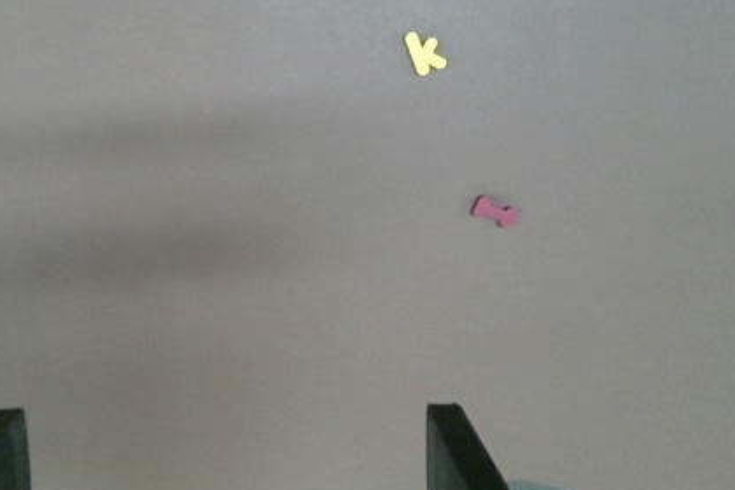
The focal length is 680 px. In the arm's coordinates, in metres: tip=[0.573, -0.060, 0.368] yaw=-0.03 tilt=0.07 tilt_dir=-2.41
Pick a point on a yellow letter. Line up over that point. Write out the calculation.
Yellow letter: at (426, 55)
Going straight down, the gripper lands at: (278, 167)
Gap right in the picture ≈ 0.111 m
Gap up in the picture ≈ 0.085 m
Picture right, in the arm's axes = (cos(yaw), sin(yaw)) = (cos(-0.03), sin(-0.03)) = (1.000, -0.030)
Picture up, in the arm's axes = (-sin(yaw), cos(yaw)) = (0.030, 1.000)
Move = gap right * picture right + gap up * picture up = 0.111 * (1.000, -0.030) + 0.085 * (0.030, 1.000) = (0.114, 0.082) m
New position = tip + move = (0.573, -0.060) + (0.114, 0.082) = (0.687, 0.022) m
Length of the move = sqrt(0.114^2 + 0.082^2) = 0.140 m
Already lined up (within 0.02 m)? 0.140 >= 0.02, so no
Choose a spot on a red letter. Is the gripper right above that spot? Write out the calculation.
Red letter: at (496, 212)
Going straight down, the gripper lands at: (278, 167)
Gap right in the picture ≈ 0.169 m
Gap up in the picture ≈ -0.036 m
Picture right, in the arm's axes = (cos(yaw), sin(yaw)) = (cos(-0.03), sin(-0.03)) = (1.000, -0.030)
Picture up, in the arm's axes = (-sin(yaw), cos(yaw)) = (0.030, 1.000)
Move = gap right * picture right + gap up * picture up = 0.169 * (1.000, -0.030) + (-0.036) * (0.030, 1.000) = (0.168, -0.041) m
New position = tip + move = (0.573, -0.060) + (0.168, -0.041) = (0.741, -0.101) m
Length of the move = sqrt(0.168^2 + (-0.041)^2) = 0.173 m
Lined up (within 0.02 m)? 0.173 >= 0.02, so no
